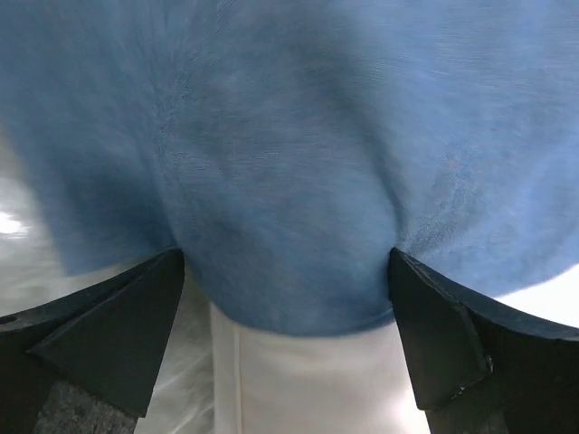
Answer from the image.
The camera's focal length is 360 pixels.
### I'd like the distance from the camera to the pillowcase near (289, 154).
~14.9 centimetres

### I'm trying to figure out if the spot at pixel (179, 199) or the pillow near (308, 381) is closer to the camera. Which?
The spot at pixel (179, 199)

### Find the distance between the spot at pixel (78, 33) and the camera.
~13.4 centimetres

### Seen from the camera, which is farther off, the spot at pixel (76, 354) or the spot at pixel (153, 363)?
The spot at pixel (153, 363)

### What's nearer the camera in this picture, the spot at pixel (442, 325) or the spot at pixel (393, 285)?
The spot at pixel (442, 325)

